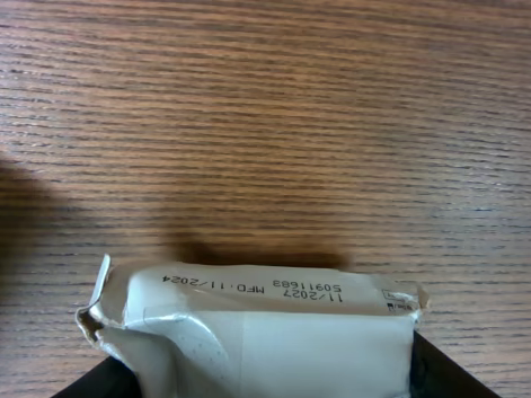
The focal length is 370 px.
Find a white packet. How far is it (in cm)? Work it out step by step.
Position in the image: (242, 334)
Edge pixels: (81, 328), (410, 347)
Span in pixels = √((410 − 81)² + (347 − 328)²) = 330 px
Physical span ≈ 6.9 cm
Distance from the camera = focal length × physical span / span in pixels = 370 × 6.9 / 330 = 7.7 cm
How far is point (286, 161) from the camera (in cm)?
10.0
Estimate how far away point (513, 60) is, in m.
0.102
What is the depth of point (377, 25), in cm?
9.5
